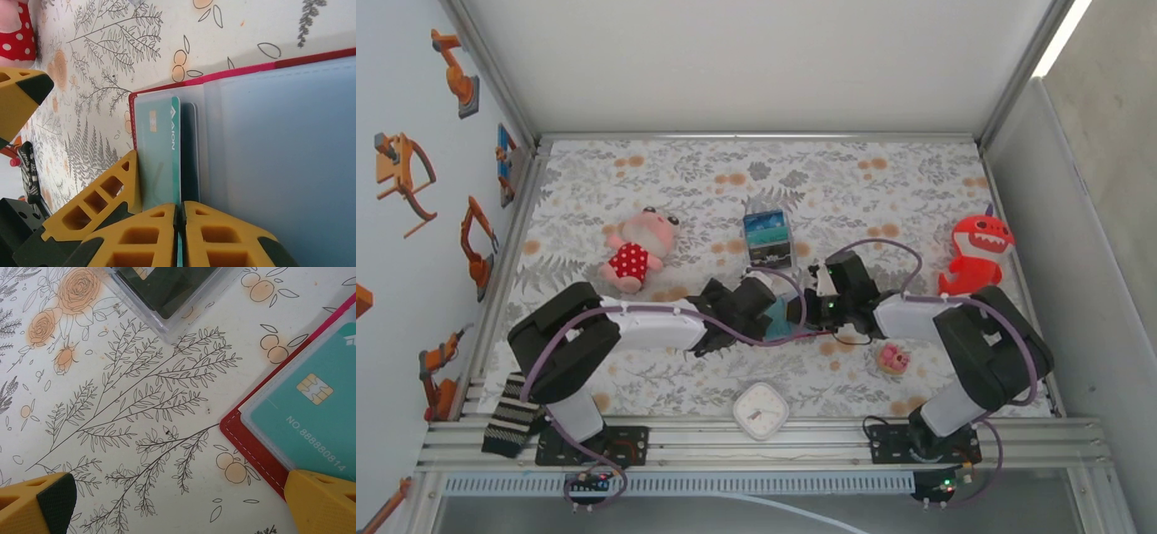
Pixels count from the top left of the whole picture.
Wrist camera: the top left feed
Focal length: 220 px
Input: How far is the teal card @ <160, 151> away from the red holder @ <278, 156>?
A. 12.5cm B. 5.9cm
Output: B.
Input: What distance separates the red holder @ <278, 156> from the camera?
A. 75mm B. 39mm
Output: A.
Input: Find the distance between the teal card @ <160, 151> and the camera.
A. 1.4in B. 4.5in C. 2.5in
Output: B.
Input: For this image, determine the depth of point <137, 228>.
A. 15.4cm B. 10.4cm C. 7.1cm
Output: C.
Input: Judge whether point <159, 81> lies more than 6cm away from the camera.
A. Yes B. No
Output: A.
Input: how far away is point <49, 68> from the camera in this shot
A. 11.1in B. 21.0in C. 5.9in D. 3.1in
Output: A.
